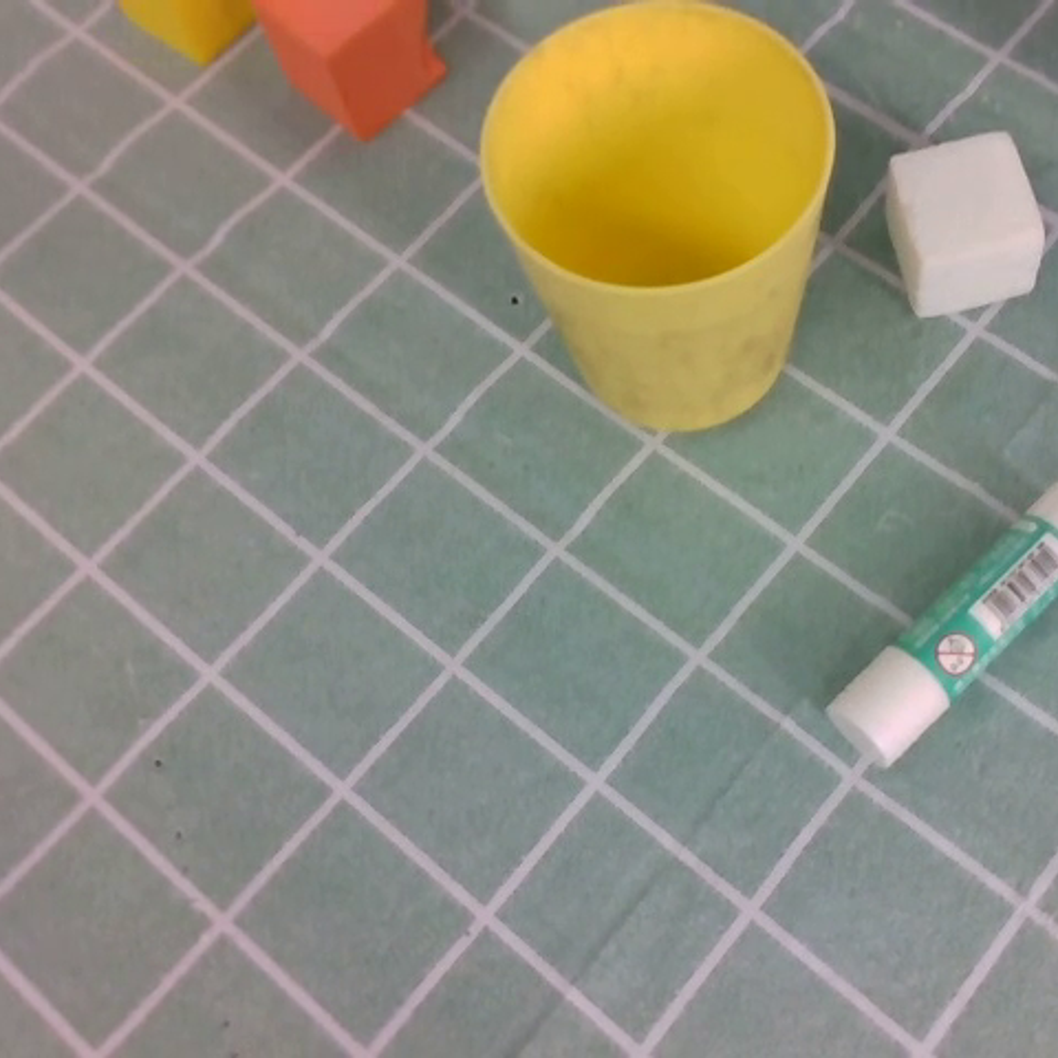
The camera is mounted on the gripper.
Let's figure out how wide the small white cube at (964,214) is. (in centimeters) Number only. 4.2
